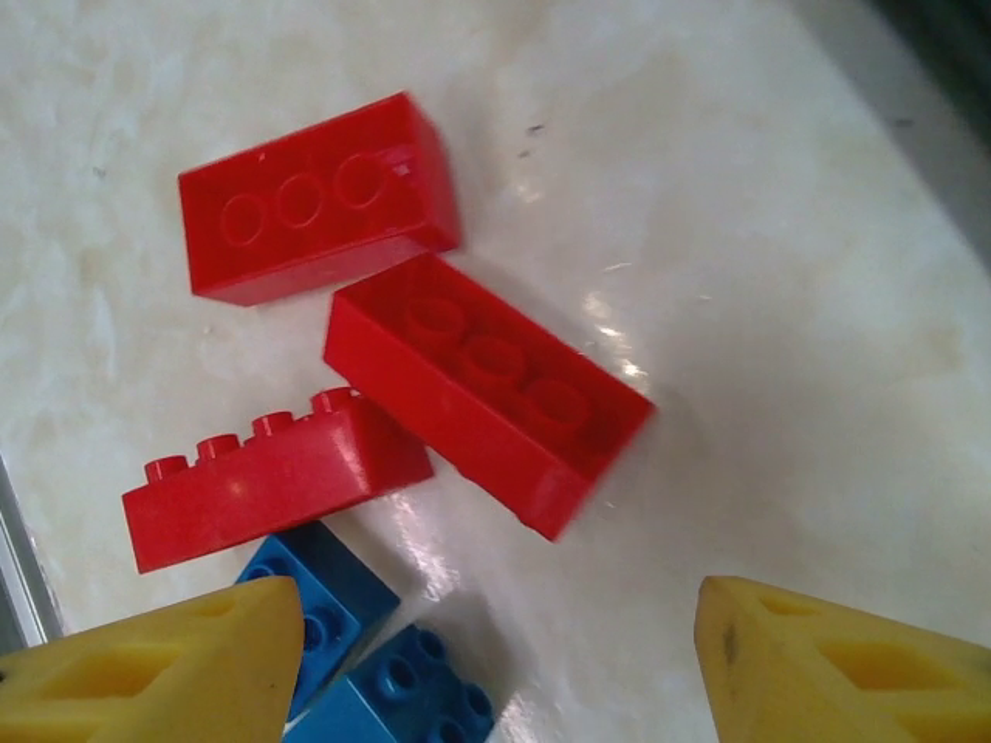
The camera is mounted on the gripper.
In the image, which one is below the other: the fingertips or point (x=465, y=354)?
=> The fingertips
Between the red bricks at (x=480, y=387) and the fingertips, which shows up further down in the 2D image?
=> The fingertips
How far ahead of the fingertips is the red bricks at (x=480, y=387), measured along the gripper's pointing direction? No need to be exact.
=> Around 3cm
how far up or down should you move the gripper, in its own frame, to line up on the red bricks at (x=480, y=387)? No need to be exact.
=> 2cm up
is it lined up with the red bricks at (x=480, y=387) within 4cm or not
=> Yes
